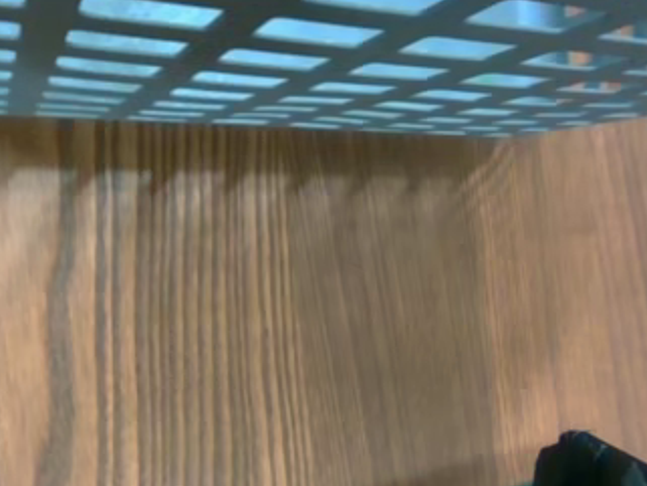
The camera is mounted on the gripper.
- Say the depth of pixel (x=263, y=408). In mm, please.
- 330 mm
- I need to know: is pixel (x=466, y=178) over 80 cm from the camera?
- No
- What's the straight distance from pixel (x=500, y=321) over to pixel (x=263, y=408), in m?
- 0.159 m
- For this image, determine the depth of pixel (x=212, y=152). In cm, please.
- 32.7 cm
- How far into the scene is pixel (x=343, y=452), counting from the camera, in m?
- 0.350 m
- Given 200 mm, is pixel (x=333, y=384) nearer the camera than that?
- No
